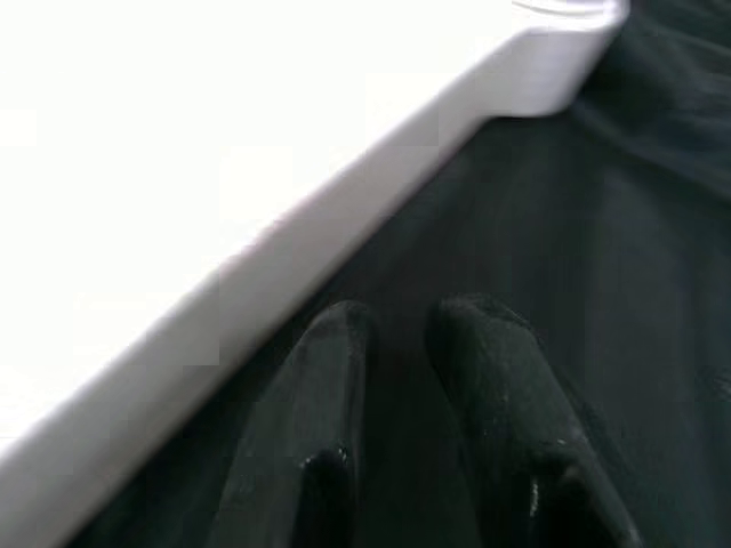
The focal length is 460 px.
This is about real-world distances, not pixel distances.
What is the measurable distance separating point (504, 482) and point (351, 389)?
0.023 m

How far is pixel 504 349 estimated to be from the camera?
0.070 meters

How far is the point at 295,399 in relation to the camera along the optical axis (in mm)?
62

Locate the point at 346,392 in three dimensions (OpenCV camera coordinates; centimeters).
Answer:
(-0.2, 1.7, 6.5)

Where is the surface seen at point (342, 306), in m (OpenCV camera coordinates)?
(-0.004, 0.007, 0.086)

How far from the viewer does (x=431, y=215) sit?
0.150 meters

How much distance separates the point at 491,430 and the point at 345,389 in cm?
2.0

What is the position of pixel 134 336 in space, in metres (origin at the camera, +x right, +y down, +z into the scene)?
(-0.039, 0.011, 0.079)

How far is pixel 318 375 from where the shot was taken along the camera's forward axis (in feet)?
0.225

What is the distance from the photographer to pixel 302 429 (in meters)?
0.061

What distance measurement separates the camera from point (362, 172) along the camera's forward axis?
109 mm

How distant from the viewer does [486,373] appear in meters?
0.067

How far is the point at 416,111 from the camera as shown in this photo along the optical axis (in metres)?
0.126

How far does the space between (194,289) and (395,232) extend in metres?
0.071

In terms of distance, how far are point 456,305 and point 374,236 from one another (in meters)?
0.059

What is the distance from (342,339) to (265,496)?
0.081 ft

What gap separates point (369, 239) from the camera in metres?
0.135
